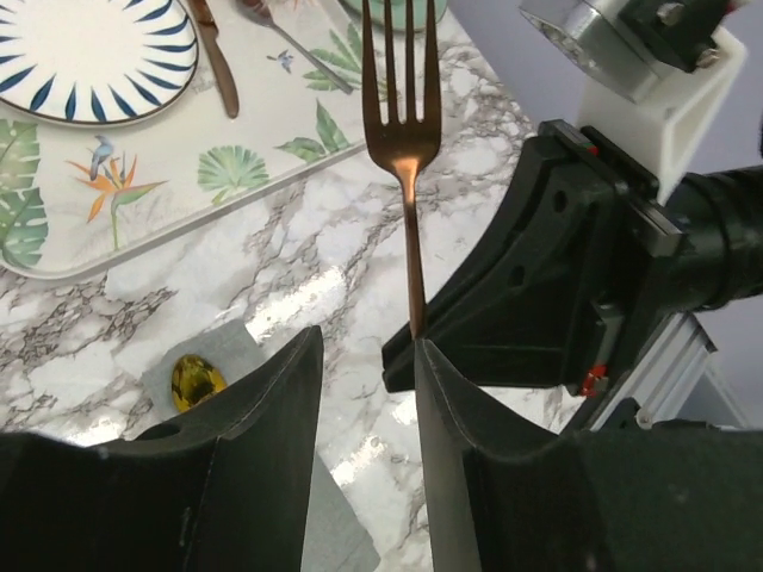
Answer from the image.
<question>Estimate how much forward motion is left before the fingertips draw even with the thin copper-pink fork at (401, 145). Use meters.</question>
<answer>About 0.061 meters.</answer>
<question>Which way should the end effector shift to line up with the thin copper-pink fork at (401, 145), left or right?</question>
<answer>Right.</answer>
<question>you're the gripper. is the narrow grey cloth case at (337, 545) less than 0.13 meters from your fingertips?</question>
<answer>Nope.</answer>
